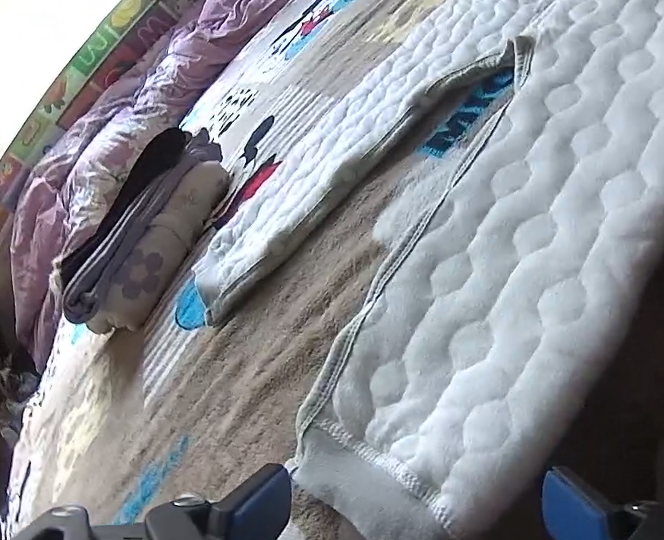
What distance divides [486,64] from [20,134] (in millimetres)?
1785

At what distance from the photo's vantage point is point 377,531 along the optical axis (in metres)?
0.178

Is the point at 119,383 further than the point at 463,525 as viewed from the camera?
Yes

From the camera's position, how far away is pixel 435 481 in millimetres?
173

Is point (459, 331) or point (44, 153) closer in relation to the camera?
point (459, 331)

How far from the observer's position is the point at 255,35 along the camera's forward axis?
57.58 inches

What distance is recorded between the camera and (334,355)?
24.6 cm

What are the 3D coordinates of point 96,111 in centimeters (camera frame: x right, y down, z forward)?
(-74.1, -50.7, 161.8)

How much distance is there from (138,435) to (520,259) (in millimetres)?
329

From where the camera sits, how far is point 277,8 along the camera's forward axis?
1455mm

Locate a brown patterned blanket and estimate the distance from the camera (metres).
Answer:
(231, 380), 0.339 metres

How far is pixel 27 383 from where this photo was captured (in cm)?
160.3

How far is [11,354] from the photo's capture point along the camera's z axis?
170.4 centimetres

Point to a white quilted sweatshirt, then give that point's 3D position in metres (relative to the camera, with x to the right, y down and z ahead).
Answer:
(564, 176), at (0.094, -0.041, 0.218)

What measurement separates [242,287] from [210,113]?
2.772 ft

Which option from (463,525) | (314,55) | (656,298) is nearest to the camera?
(463,525)

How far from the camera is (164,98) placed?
4.829 ft

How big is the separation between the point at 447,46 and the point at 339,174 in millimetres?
121

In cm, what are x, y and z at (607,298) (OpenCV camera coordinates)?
(8.9, 0.8, 16.8)
